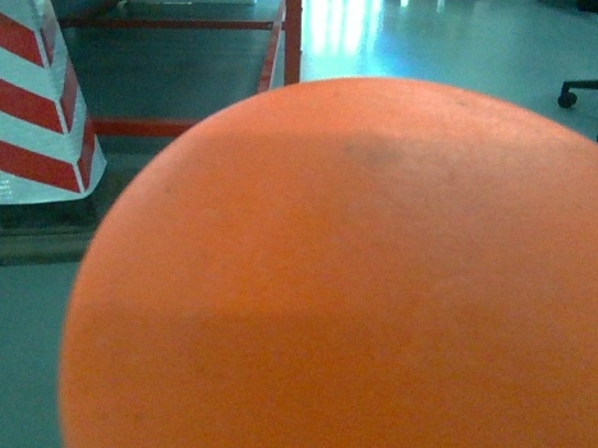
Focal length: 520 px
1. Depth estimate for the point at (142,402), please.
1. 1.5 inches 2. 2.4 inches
2
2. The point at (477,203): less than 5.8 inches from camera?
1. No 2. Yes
2
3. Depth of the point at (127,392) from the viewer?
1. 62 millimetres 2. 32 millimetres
1
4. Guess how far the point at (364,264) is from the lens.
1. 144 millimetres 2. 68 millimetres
2
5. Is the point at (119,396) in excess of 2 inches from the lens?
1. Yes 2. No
1
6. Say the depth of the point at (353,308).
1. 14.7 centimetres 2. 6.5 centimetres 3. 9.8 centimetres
2
